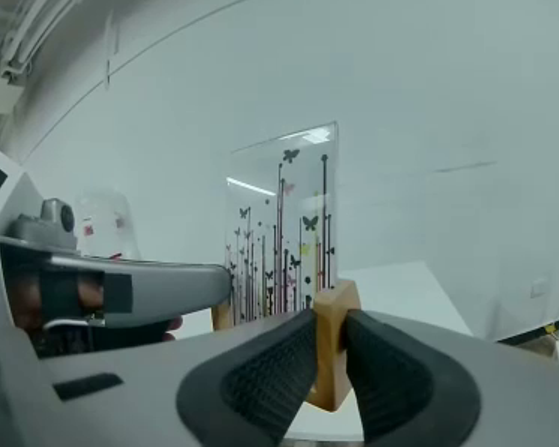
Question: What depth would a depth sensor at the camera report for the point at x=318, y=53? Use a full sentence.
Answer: The range from the camera to the point at x=318, y=53 is 847 mm.

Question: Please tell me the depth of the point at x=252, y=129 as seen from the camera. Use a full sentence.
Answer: From where the picture was taken, the point at x=252, y=129 is about 1037 mm away.

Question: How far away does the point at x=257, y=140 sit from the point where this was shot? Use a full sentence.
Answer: The range from the camera to the point at x=257, y=140 is 1040 mm.

